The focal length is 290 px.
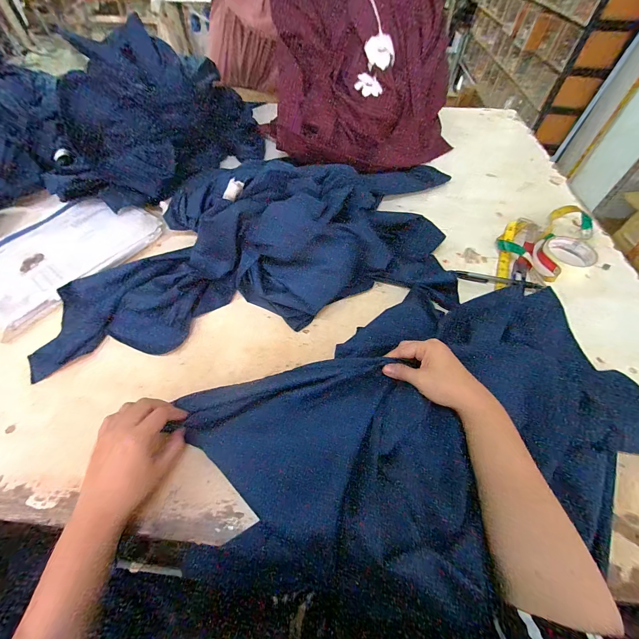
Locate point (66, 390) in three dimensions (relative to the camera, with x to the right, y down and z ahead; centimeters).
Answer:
(-35.0, 9.8, 40.3)

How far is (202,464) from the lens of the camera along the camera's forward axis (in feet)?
1.13

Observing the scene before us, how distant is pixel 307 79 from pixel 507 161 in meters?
0.55

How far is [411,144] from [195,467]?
0.83 meters

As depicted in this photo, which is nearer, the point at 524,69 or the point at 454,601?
the point at 454,601

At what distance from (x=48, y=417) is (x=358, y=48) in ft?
2.95

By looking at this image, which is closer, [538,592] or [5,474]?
[538,592]

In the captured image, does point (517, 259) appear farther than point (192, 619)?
Yes

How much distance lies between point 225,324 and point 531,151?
90.6cm

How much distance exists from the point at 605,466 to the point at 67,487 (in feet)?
1.92

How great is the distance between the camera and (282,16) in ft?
2.50

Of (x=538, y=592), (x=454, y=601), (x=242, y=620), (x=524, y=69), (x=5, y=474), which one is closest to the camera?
(x=538, y=592)

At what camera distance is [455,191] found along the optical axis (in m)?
0.67

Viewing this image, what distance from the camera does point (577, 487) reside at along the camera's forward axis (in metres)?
0.30

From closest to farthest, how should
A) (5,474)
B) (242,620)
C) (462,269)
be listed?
1. (242,620)
2. (5,474)
3. (462,269)

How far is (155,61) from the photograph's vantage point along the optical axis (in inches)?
24.15

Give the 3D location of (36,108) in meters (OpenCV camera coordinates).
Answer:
(-0.683, -0.511, 0.706)

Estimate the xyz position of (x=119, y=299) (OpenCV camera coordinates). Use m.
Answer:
(-0.313, -0.031, 0.457)

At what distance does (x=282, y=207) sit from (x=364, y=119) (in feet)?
1.40

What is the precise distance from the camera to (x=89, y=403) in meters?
0.39

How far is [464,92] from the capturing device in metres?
1.11

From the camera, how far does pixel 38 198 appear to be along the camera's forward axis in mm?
663

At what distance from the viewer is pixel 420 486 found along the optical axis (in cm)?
32.7
